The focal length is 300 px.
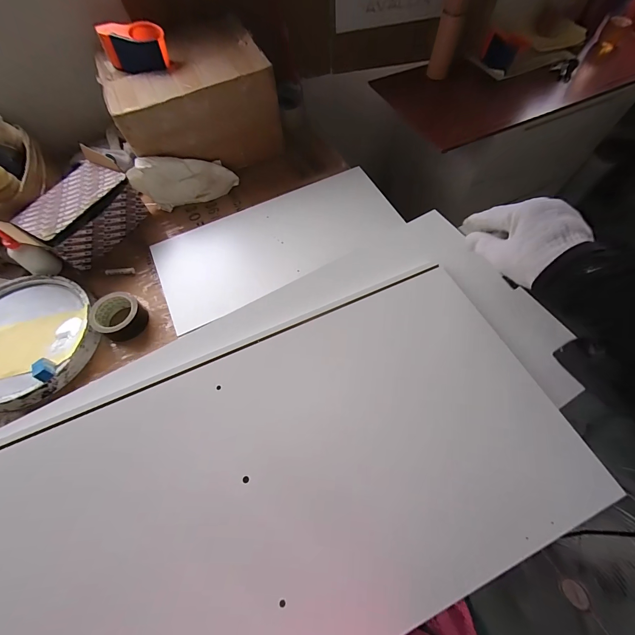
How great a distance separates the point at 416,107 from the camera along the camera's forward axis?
0.959 m

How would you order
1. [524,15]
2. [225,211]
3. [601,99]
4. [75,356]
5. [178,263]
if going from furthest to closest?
[524,15], [601,99], [225,211], [178,263], [75,356]

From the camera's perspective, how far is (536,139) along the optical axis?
3.053 feet

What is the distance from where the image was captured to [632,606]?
760 mm

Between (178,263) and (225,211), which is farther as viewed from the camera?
(225,211)

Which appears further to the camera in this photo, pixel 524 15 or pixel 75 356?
pixel 524 15

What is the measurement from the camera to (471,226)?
1.172ft

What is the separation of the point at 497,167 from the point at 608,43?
1.833 ft

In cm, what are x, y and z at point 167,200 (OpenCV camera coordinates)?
(-38.2, -29.7, 76.4)

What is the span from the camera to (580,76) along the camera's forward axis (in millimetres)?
1064

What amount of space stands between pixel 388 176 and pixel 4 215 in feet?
3.794

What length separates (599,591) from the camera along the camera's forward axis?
2.663ft

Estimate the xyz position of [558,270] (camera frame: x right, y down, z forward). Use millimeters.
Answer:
(215, -42, 268)

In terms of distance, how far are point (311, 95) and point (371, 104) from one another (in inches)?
8.34

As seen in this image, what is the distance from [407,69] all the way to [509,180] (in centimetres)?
48.4

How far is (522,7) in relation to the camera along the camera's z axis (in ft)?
3.260

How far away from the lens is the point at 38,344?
2.037 feet

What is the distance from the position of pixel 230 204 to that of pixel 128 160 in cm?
27.4

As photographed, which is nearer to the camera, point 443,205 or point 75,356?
point 75,356

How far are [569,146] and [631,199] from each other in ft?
2.556

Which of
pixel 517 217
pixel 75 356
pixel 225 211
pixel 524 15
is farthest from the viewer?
pixel 524 15

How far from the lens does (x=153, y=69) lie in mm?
672

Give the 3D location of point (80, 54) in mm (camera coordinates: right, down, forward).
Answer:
(-759, -842, 962)
